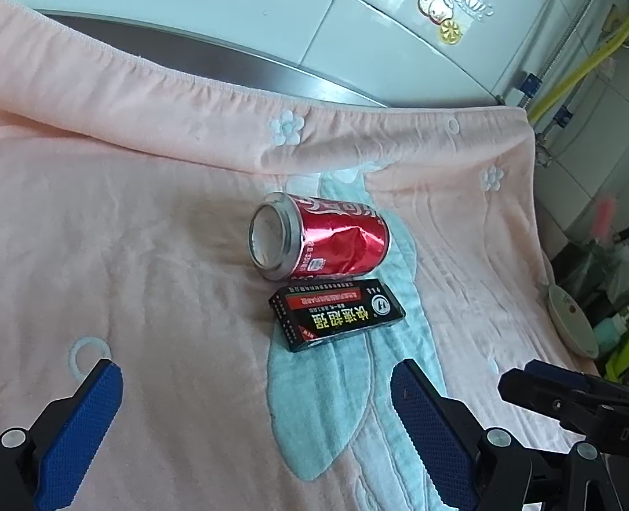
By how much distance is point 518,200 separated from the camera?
53.8cm

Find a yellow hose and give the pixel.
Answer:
[591,64]

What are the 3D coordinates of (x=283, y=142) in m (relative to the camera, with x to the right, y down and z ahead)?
(-0.032, -0.125, 0.384)

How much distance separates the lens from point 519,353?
415mm

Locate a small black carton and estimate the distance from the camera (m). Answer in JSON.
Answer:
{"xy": [334, 314], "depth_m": 0.255}

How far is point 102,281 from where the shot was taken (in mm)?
194

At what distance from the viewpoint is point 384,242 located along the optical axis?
30.2 centimetres

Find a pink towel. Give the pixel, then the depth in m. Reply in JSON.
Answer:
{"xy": [81, 251], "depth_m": 0.199}

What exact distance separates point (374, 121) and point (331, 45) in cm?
10.8

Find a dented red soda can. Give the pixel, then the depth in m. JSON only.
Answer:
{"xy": [320, 244], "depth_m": 0.252}

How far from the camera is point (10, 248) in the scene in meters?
0.167

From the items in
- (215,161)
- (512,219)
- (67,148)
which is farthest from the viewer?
(512,219)

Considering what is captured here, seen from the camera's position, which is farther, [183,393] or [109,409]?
[183,393]

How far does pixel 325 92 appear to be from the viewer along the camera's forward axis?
39.0 cm

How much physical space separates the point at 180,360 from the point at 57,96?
24.3 centimetres

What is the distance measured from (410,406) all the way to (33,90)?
33.7cm

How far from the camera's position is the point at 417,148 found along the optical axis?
426 mm

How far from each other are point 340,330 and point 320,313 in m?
0.019

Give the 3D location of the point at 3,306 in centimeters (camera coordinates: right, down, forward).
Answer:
(-17.3, 2.8, 14.3)

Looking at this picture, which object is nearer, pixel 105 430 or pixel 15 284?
pixel 105 430

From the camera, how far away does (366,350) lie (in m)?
0.278
